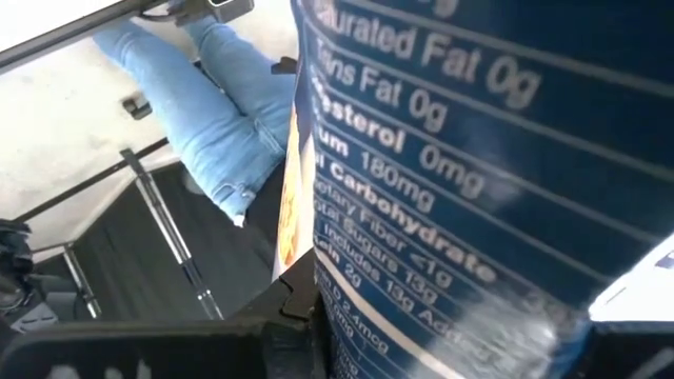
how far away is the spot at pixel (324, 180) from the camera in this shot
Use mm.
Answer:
roughly 67 mm
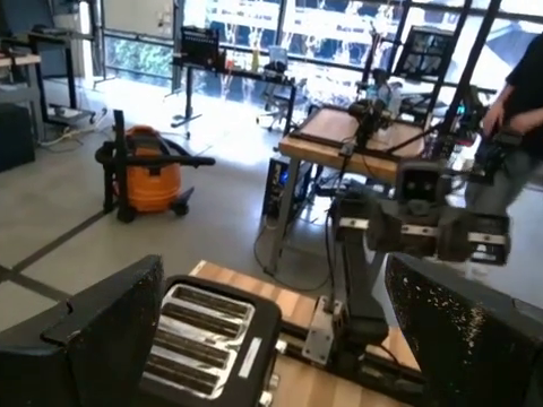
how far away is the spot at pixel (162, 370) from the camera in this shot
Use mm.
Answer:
roughly 482 mm
